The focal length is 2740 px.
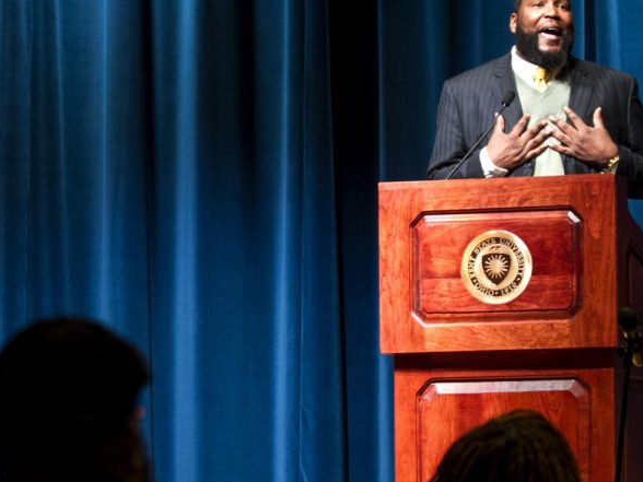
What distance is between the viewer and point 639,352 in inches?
244

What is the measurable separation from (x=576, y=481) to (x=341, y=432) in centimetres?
744

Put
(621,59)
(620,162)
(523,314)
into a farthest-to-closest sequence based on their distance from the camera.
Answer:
(621,59), (620,162), (523,314)

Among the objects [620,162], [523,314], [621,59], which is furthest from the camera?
[621,59]

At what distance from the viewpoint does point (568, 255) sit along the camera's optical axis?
6.49 meters

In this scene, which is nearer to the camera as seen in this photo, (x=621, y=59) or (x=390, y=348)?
(x=390, y=348)

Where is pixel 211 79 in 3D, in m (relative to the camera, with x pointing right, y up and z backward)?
(-0.46, 0.67, -11.40)

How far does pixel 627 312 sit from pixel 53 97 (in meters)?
5.95

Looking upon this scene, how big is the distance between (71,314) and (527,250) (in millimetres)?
5127

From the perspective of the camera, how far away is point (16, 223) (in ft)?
38.1

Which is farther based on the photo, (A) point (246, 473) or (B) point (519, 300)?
(A) point (246, 473)

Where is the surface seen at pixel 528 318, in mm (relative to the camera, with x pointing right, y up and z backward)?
(489, -183, -6472)

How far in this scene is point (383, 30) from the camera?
11133 mm

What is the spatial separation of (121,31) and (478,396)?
532 cm

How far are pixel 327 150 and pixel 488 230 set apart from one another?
4596mm

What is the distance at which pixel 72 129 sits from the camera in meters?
11.7

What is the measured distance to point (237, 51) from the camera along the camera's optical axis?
11482 mm

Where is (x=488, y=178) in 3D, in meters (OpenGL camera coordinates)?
(0.40, 0.15, -6.64)

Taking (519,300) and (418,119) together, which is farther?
(418,119)

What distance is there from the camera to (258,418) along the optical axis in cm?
1116

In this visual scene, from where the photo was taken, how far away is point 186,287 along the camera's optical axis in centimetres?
1128

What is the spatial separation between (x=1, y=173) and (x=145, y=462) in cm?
915

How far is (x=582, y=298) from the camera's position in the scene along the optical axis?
644 cm
